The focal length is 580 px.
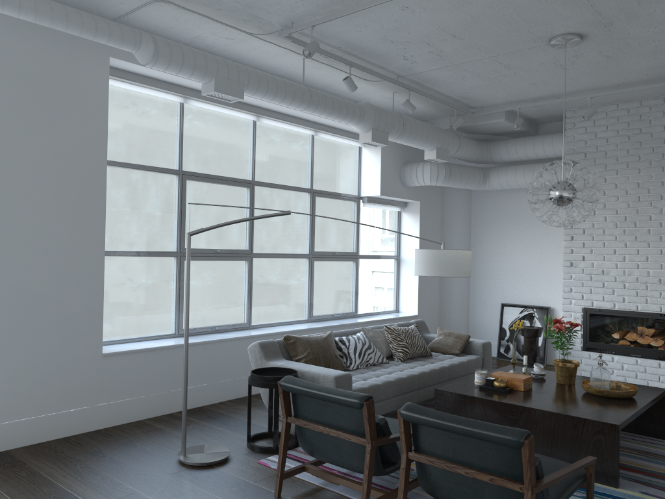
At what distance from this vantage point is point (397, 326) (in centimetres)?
594

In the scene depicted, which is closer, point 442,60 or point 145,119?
point 442,60

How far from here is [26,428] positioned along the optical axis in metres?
4.10

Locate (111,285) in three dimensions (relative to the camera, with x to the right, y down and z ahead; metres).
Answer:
(-6.96, 1.13, 18.13)

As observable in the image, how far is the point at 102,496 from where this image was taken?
10.8ft

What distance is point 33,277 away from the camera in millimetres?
4135

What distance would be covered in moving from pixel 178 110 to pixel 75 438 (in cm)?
1323

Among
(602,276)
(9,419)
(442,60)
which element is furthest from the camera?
(602,276)

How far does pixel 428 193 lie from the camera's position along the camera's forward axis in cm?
815

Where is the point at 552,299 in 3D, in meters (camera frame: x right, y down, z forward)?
(2.93, 0.67, 7.64)

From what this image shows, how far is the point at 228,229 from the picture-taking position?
22.9 meters

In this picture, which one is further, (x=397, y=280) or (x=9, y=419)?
(x=397, y=280)

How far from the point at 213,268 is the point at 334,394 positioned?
1907cm

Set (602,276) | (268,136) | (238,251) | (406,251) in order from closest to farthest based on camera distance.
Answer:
(238,251)
(602,276)
(406,251)
(268,136)

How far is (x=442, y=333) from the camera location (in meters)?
6.16

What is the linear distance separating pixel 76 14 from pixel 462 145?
4907 millimetres

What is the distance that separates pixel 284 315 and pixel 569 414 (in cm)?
2145

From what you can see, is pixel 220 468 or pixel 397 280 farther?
pixel 397 280

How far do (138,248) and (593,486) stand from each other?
1710 cm

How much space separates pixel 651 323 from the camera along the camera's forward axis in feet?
20.9

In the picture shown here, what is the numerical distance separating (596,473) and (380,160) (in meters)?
4.57

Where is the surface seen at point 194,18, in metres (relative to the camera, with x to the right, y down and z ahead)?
(-1.08, -1.80, 4.49)

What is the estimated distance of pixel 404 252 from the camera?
813cm
